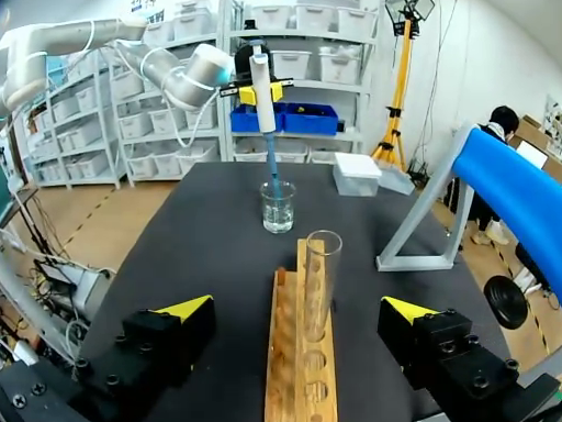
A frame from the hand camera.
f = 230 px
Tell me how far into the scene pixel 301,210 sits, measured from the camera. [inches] 20.1 inches
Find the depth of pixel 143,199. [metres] 1.948 metres
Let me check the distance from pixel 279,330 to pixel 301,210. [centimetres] 29.4 centimetres
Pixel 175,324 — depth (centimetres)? 6.4 centimetres
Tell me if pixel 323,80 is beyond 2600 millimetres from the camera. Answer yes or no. no
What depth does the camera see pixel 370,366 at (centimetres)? 22.9 centimetres
